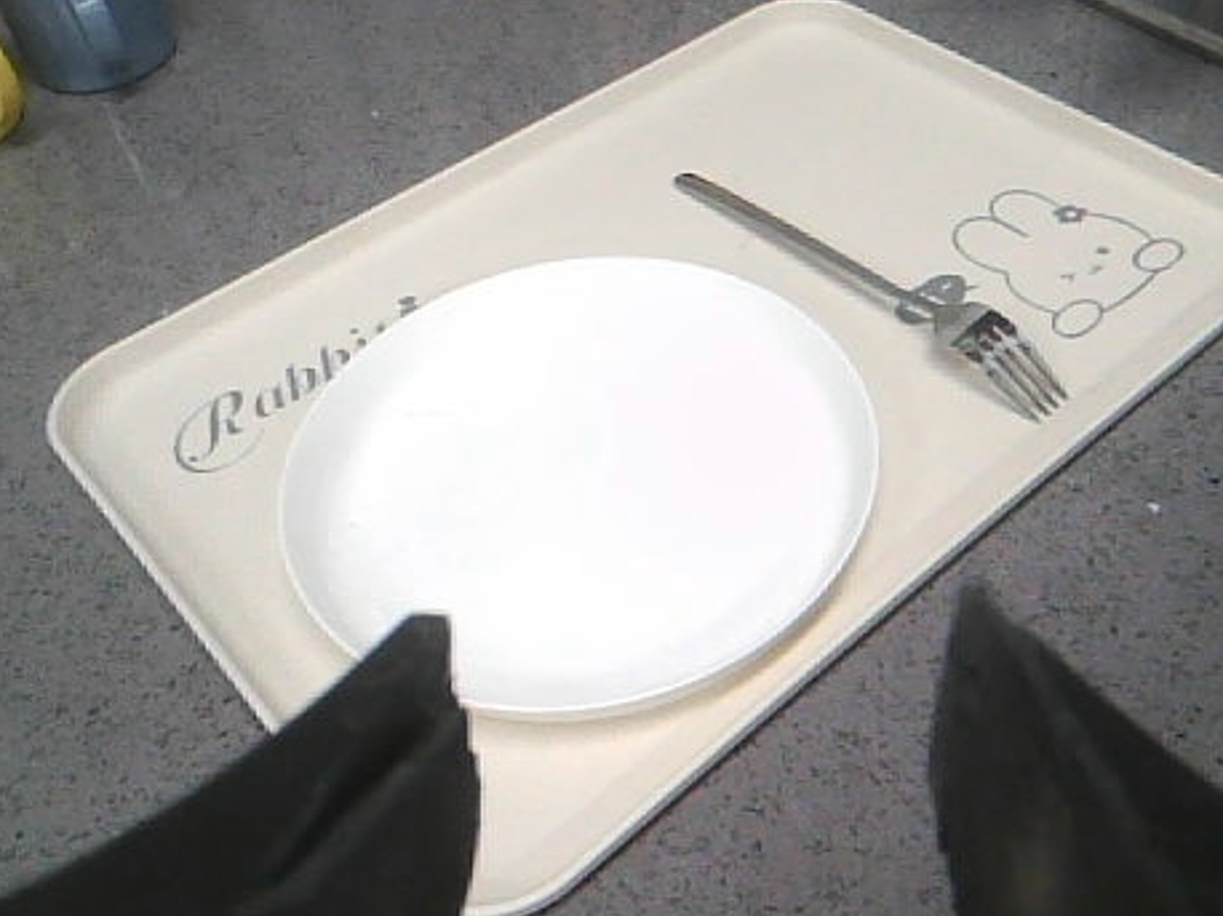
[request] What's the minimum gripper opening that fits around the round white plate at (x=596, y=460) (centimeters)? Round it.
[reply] 18
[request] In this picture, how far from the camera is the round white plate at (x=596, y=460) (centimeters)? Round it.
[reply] 42
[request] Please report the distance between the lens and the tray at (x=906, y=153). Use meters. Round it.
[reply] 0.53
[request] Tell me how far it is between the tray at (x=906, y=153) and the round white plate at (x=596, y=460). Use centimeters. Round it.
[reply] 20
